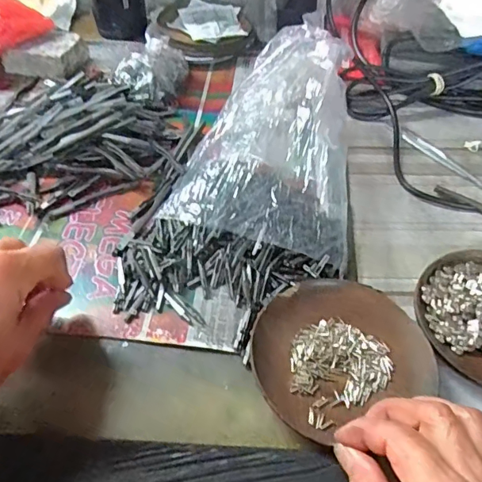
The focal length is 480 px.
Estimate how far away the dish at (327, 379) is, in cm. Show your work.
Endpoints: (263, 396), (417, 323)
Physical span ≈ 11.1 cm
Span in pixels = sqrt((417 - 263)^2 + (396 - 323)^2) = 170 px
Depth = focal length * physical span / span in pixels = 480 * 11.1 / 170 = 31.3 cm
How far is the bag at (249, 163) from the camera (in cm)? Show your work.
Endpoints: (308, 21), (308, 257)
Physical span ≈ 18.9 cm
Span in pixels = 257 - 21 = 236 px
Depth = focal length * physical span / span in pixels = 480 * 18.9 / 236 = 38.4 cm
